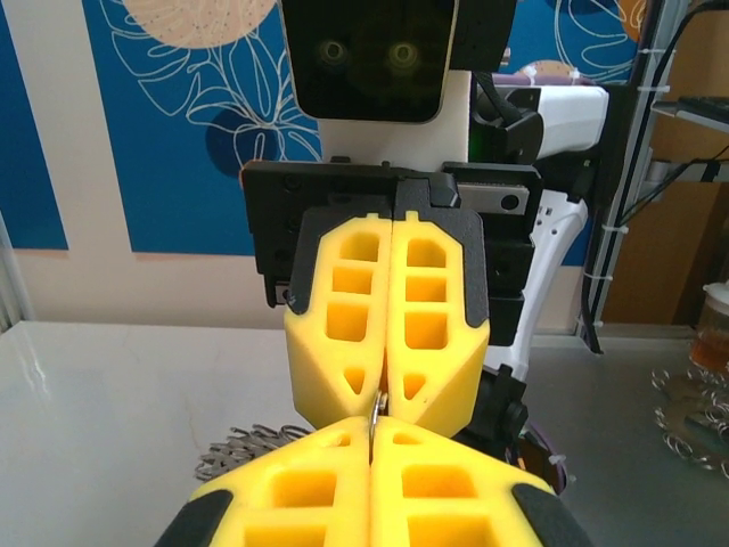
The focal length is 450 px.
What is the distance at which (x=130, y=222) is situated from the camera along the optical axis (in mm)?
744

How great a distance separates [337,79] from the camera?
0.12m

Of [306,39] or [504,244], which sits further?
[504,244]

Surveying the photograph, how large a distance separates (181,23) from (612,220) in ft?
2.28

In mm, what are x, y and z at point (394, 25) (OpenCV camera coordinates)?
(7, -62, 111)

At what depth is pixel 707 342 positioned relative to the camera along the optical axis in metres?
0.69

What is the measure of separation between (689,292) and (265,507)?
1178 millimetres

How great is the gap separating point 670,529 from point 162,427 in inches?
23.11

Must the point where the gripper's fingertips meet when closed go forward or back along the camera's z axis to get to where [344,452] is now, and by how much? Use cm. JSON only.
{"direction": "back", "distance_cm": 1.9}

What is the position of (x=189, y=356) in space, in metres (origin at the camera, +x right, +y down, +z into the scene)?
(-0.279, 0.132, 0.708)

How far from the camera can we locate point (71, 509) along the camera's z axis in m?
0.46

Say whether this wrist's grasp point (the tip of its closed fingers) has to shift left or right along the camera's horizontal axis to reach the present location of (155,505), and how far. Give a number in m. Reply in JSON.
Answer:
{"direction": "left", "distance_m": 0.223}

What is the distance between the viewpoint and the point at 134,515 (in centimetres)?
45.6

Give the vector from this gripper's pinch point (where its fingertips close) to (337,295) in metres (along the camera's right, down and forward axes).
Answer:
(-0.008, -0.029, 0.018)

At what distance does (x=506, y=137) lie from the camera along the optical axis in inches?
9.70

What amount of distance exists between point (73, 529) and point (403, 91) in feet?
1.75

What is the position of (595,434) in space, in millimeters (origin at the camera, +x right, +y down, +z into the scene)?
(296, 208, 571)

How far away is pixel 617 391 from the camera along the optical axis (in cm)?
65.1

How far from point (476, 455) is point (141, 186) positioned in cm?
76.7

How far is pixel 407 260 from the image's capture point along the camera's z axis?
122mm

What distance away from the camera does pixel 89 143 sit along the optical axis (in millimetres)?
693

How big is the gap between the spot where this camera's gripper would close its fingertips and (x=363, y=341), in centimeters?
2.2

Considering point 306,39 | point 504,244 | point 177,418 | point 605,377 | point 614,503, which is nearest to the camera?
point 306,39

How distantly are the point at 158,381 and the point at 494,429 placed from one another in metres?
0.48

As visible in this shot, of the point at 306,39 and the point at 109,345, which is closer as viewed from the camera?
the point at 306,39

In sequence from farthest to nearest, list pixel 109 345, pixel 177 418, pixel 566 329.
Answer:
pixel 566 329 → pixel 109 345 → pixel 177 418

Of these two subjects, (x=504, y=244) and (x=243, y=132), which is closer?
(x=504, y=244)
